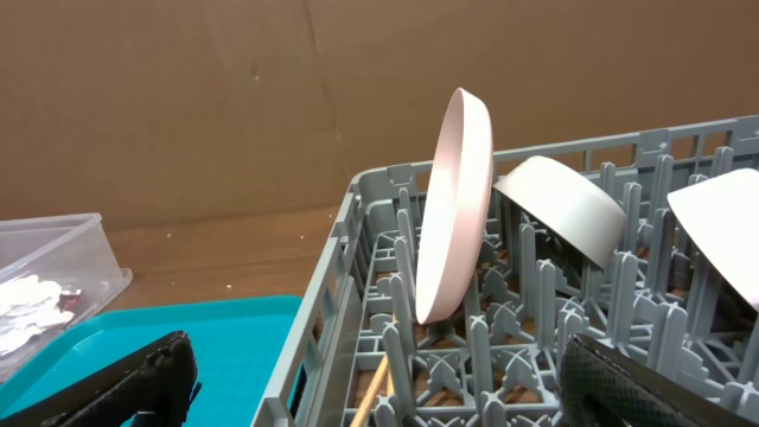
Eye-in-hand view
What forward advance puts the fingertips level with the teal tray at (238, 327) in centimetres?
=> 24.3
How far apart sideways are the gripper tips and the teal tray at (238, 327), and in what direction in centimetres?
=> left by 14.5
